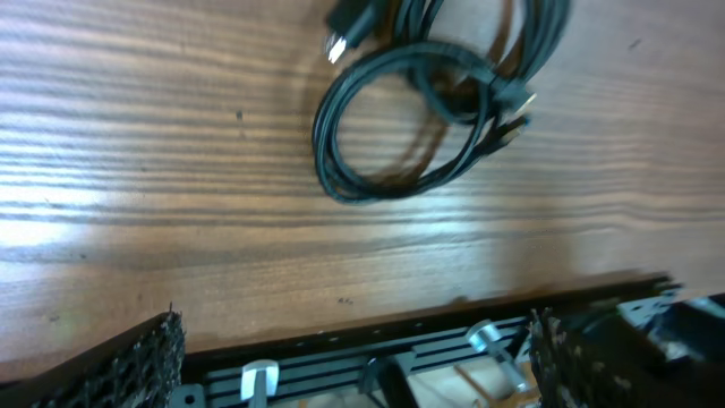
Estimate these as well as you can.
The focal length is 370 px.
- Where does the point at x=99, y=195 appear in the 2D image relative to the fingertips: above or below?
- Above.
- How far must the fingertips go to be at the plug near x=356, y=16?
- 141 millimeters.
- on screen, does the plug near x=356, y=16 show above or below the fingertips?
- Above.
